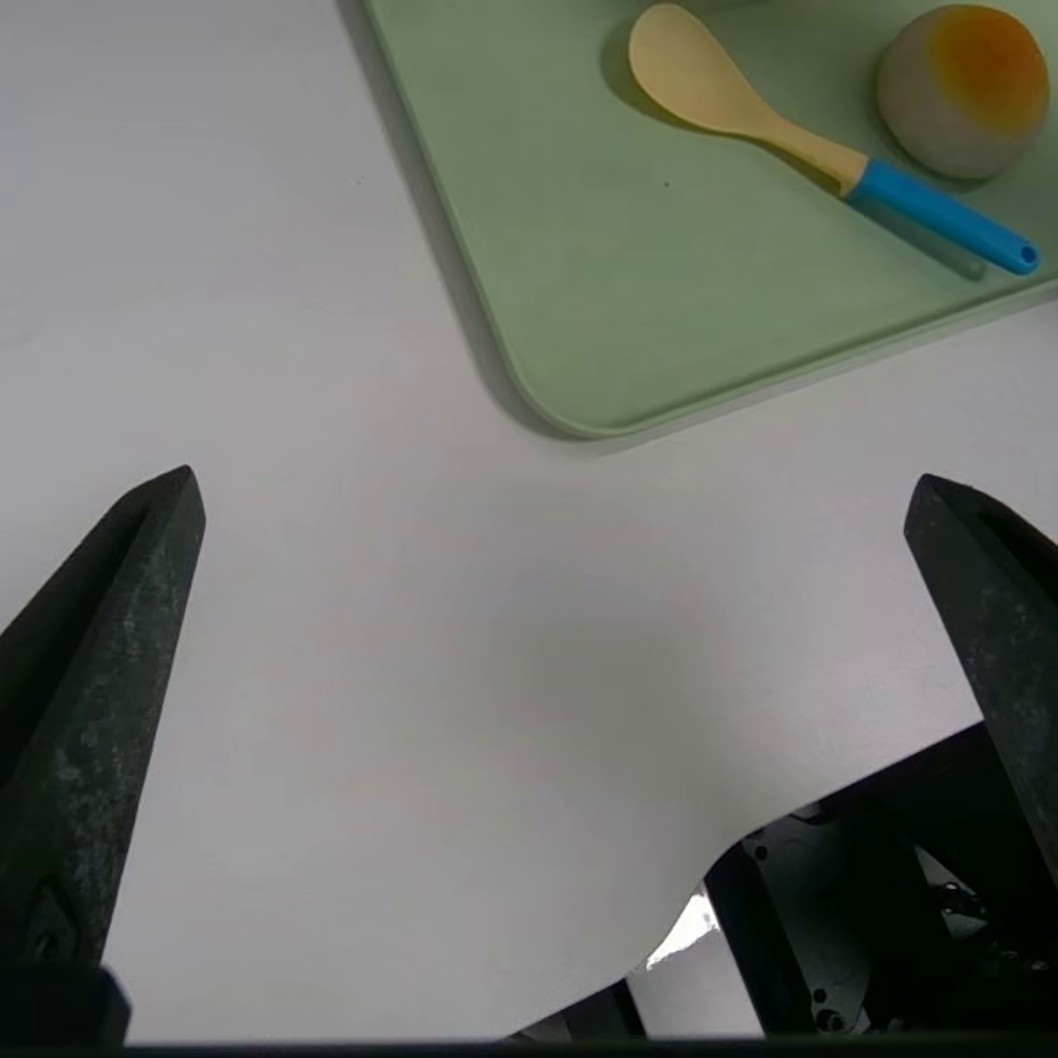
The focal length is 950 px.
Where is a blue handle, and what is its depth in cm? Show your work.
Pixel: (916, 200)
Opposite edges: (862, 179), (1039, 257)
Size in the image = √((1039 − 862)² + (257 − 179)²) = 193 px
True size ≈ 7.5 cm
Distance from the camera = focal length × true size / size in the image = 950 × 7.5 / 193 = 36.9 cm
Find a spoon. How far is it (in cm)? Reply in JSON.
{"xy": [694, 83], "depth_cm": 35.5}
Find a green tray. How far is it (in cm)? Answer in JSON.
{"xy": [686, 281], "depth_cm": 34.9}
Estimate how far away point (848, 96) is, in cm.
37.7
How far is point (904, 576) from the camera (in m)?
0.348
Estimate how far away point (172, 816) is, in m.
0.288
